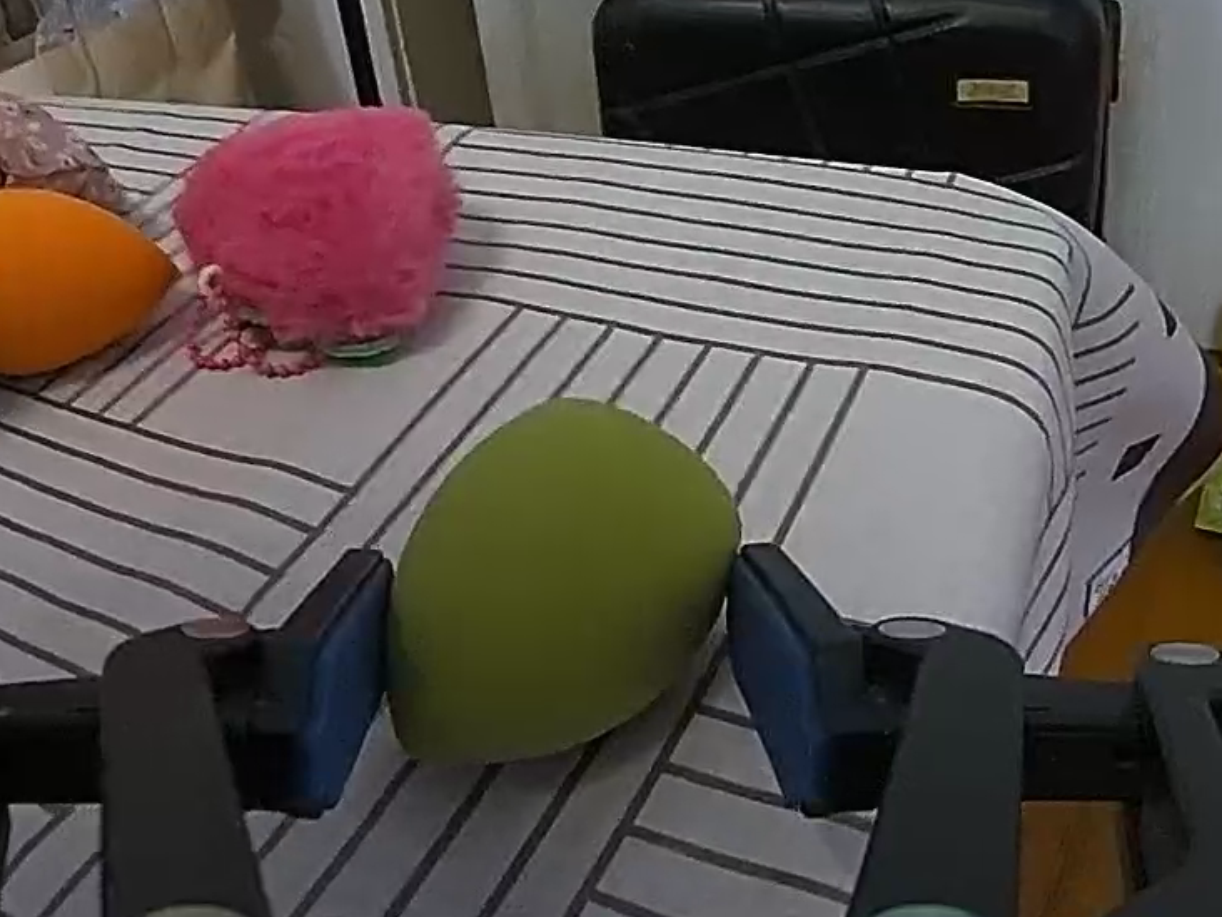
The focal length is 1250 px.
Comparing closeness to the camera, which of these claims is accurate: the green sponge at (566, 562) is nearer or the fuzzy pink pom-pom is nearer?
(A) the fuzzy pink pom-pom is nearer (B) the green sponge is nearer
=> B
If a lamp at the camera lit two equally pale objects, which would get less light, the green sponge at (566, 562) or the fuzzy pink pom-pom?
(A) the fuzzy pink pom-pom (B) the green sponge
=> A
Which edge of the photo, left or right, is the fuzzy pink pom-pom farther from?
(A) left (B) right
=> B
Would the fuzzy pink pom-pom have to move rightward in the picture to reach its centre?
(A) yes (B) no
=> A
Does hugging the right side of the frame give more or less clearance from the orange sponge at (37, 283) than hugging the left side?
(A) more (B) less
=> A
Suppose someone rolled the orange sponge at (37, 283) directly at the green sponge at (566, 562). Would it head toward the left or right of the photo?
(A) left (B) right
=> B
